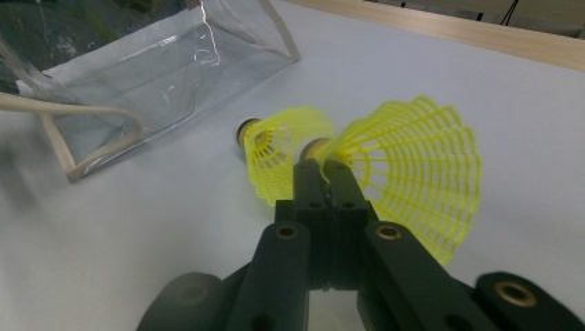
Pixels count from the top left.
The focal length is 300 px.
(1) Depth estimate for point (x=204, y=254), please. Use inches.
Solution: I'd say 7.2 inches.
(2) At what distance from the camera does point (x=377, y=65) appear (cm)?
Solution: About 29.8 centimetres.
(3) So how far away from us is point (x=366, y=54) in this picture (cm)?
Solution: About 31.5 centimetres from the camera.
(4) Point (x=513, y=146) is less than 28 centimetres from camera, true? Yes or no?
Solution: Yes.
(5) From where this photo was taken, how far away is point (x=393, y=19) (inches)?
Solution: Roughly 15.9 inches.
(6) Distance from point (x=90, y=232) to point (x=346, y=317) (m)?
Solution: Looks like 0.181 metres.
